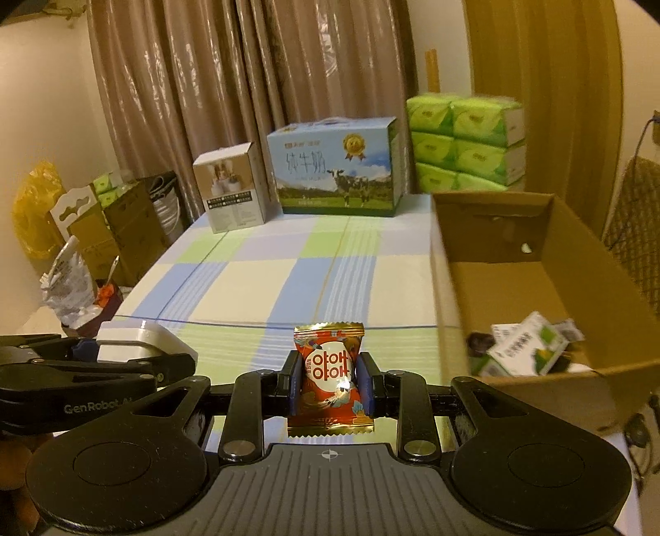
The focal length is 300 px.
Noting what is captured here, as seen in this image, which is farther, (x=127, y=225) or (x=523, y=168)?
(x=127, y=225)

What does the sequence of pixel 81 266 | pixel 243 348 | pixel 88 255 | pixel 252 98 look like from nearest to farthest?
pixel 243 348
pixel 81 266
pixel 88 255
pixel 252 98

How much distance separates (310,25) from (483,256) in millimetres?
1343

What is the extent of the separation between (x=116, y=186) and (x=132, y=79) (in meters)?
0.729

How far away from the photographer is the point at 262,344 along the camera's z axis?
41.1cm

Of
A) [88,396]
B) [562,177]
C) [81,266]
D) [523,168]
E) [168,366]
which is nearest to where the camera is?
[88,396]

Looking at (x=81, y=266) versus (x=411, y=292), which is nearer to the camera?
(x=411, y=292)

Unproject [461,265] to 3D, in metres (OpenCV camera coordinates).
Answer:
(0.217, -0.034, 0.474)

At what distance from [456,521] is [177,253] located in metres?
0.743

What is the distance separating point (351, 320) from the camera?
1.394ft

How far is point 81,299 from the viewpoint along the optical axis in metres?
0.943

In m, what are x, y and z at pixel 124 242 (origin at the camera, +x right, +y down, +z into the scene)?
(-0.861, -0.185, 1.094)

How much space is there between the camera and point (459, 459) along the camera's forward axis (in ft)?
0.169

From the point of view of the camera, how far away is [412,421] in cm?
6.8

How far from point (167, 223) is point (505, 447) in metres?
1.717

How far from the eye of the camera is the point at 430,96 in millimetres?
573

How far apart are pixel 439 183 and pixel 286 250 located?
1.277 feet

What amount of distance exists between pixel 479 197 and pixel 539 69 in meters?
0.480

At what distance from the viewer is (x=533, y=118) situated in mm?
547

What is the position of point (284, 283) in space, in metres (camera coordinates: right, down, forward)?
(-0.074, -0.004, 0.516)

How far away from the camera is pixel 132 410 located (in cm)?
6.4

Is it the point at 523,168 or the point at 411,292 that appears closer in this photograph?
the point at 411,292

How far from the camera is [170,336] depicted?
183 millimetres
